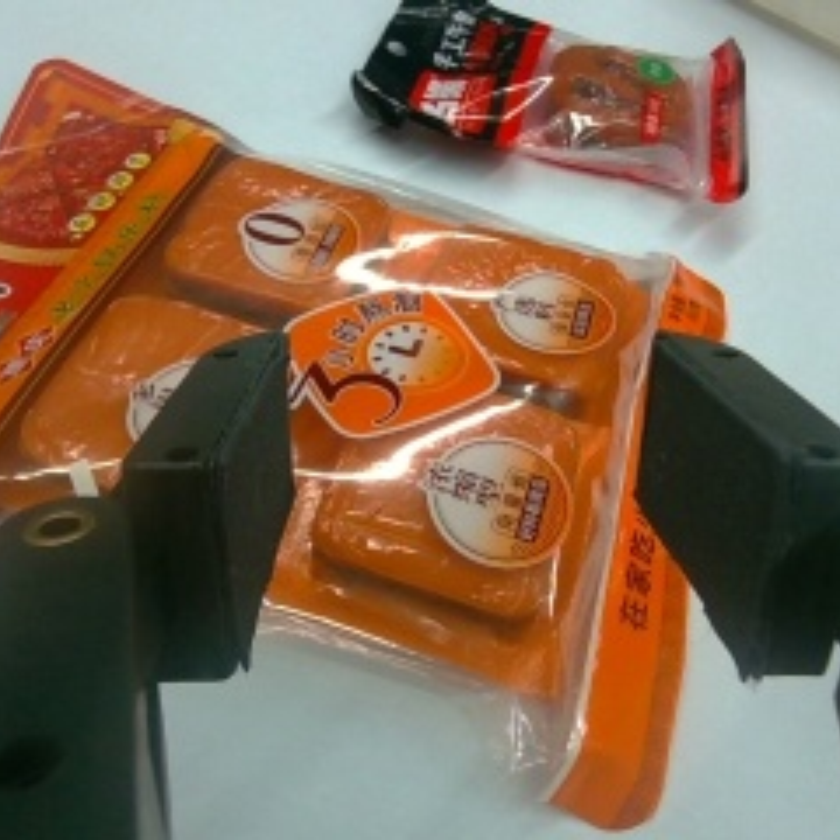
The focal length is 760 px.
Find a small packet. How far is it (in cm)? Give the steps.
Pixel: (628, 113)
Endpoints: (378, 39), (742, 125)
Apparent size = √((742 - 378)² + (125 - 39)²) = 374 px
Actual size ≈ 15.2 cm
Distance = focal length · actual size / apparent size = 760 · 15.2 / 374 = 30.9 cm
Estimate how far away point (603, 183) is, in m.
0.30
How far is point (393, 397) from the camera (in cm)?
19.9
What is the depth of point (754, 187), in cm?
30.6
